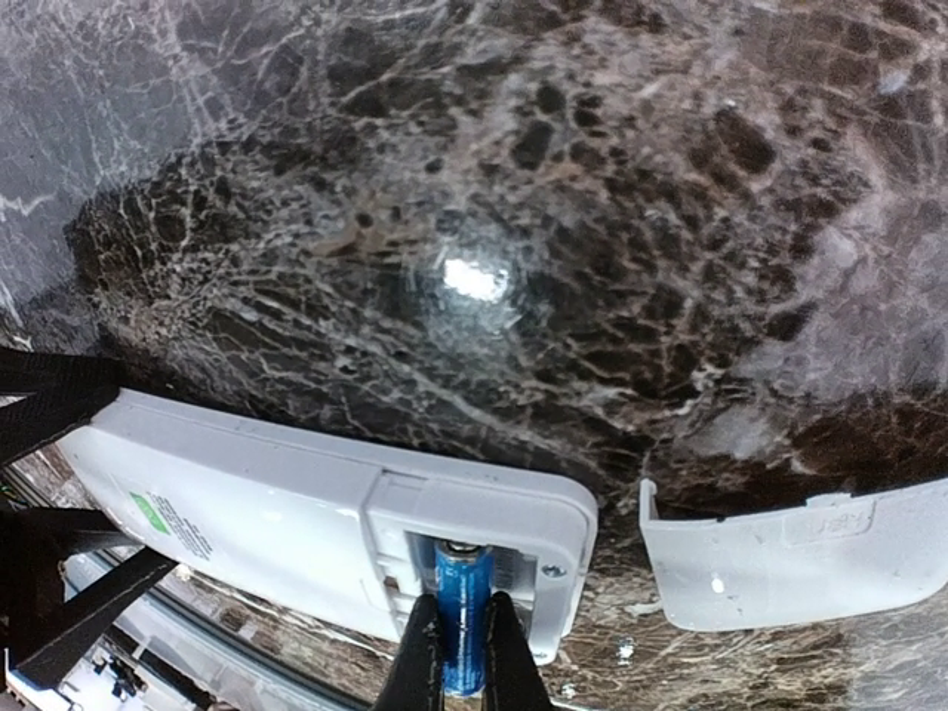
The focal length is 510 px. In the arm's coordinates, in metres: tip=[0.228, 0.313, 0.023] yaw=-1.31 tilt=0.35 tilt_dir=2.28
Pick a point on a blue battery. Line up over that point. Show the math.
Blue battery: pixel (462, 566)
Where the gripper would land: (461, 613)
Offset right in the picture ≈ 0.001 m
Offset up in the picture ≈ 0.023 m
Picture right, in the arm's axes = (cos(yaw), sin(yaw)) = (cos(-1.31), sin(-1.31)) = (0.258, -0.966)
Picture up, in the arm's axes = (-sin(yaw), cos(yaw)) = (0.966, 0.258)
Move = offset right × picture right + offset up × picture up = 0.001 × (0.258, -0.966) + 0.023 × (0.966, 0.258) = (0.022, 0.005) m
Goal = tip + move = (0.228, 0.313) + (0.022, 0.005) = (0.250, 0.318) m
Length of the move = √(0.022² + 0.005²) = 0.023 m
Lined up already (within 0.02 m)? 0.023 ≥ 0.02, so no
